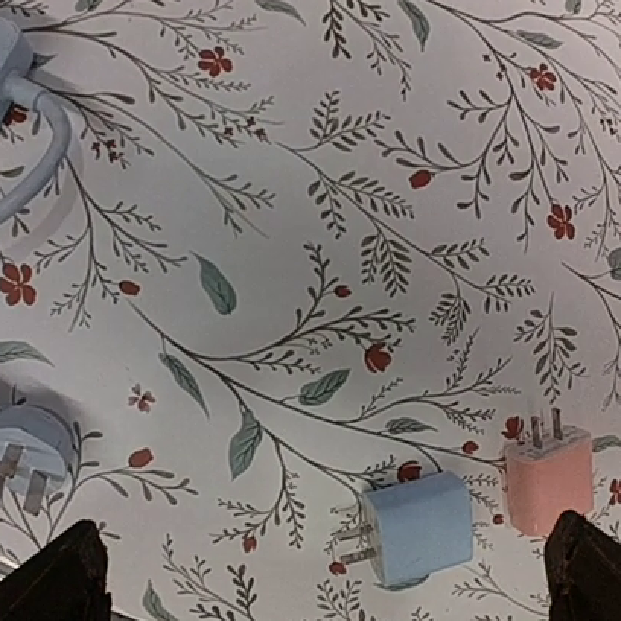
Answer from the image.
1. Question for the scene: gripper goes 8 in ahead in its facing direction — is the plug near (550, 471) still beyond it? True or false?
false
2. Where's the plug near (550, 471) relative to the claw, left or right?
right
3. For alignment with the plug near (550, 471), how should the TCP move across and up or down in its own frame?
right: 4.1 in, down: 3.1 in
